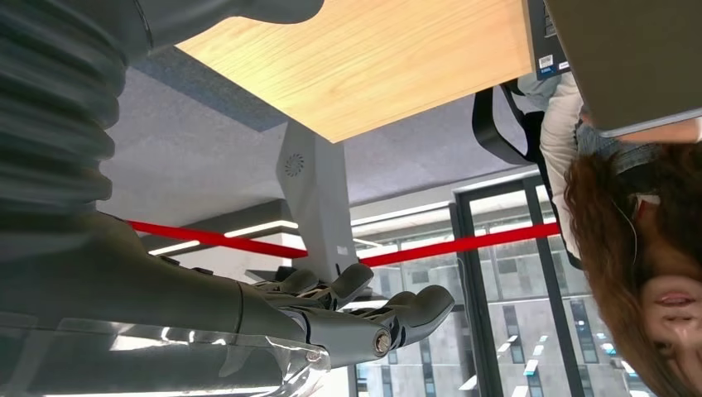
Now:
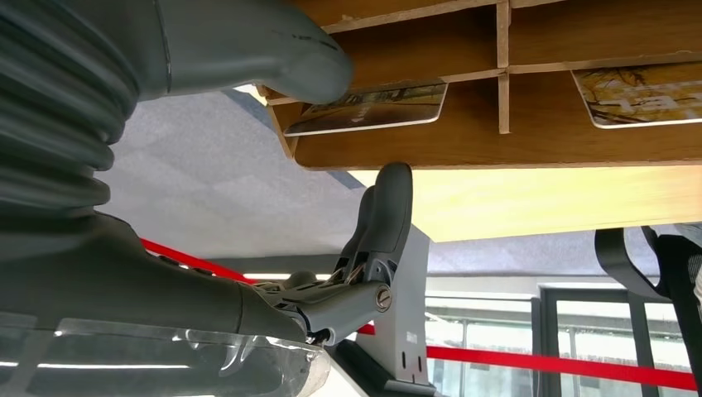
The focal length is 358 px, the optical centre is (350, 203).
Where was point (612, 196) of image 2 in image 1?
[456, 61]
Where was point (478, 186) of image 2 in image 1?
[349, 72]
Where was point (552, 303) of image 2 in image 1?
[466, 205]
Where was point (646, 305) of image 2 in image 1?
[537, 189]
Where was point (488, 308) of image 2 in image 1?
[414, 222]
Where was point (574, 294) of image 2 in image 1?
[482, 192]
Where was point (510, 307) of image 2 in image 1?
[432, 217]
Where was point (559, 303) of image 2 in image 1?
[471, 203]
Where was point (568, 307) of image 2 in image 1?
[480, 206]
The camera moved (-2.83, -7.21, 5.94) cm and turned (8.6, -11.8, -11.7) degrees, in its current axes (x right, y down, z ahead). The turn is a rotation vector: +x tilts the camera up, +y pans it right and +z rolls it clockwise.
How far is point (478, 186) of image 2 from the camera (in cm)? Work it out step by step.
In image 1: (349, 72)
Lens distortion: small
Corrected for the turn = (349, 72) rotated by (-8.6, 11.8, 11.7) degrees = (443, 137)
Parallax in y = 137 - 186 = -49 px
Pixels from centre = 137 - 203 = -66 px
Depth = (focal length * move down - pixels from centre * move ahead) / parallax = (358 * (-7.21) - (-66) * 5.94) / (-49) = (-2581.18 - (-392.04)) / (-49) = -2189.14 / (-49) = 44.7 cm
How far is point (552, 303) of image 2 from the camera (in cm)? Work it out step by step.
In image 1: (466, 205)
Lens distortion: small
Corrected for the turn = (466, 205) rotated by (-8.6, 11.8, 11.7) degrees = (548, 296)
Parallax in y = 296 - 303 = -7 px, too small to triangulate
Estimated depth ~ 363.6 cm
